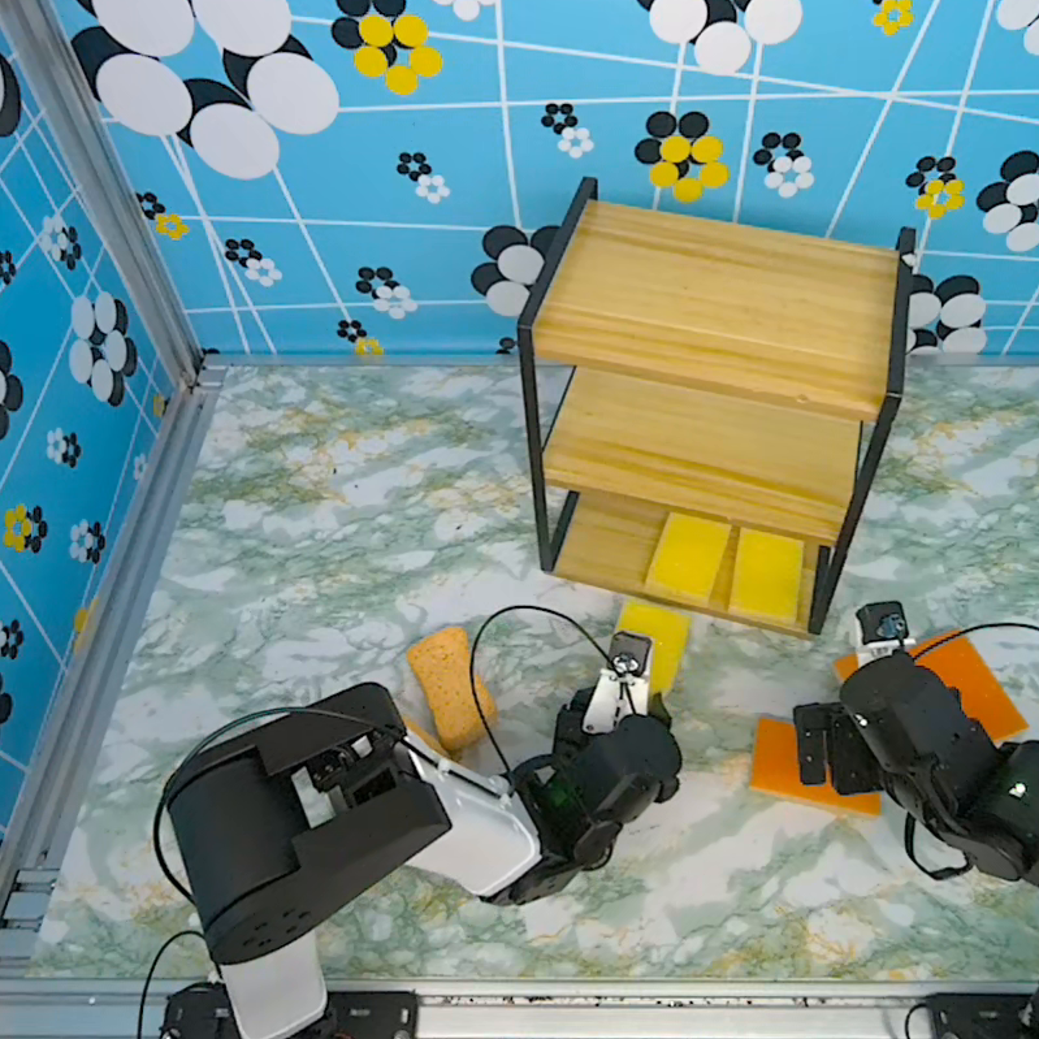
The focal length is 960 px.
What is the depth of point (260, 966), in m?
0.556
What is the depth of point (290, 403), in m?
1.190
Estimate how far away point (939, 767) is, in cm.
62.5
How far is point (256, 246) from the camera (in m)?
1.140
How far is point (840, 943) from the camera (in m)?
0.801
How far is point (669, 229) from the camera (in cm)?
86.0
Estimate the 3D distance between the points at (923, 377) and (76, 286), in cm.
99.5
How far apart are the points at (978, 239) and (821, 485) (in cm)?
44.2
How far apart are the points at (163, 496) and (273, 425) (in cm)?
15.0
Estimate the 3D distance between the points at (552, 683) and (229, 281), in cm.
63.9
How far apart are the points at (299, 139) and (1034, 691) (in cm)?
94.8
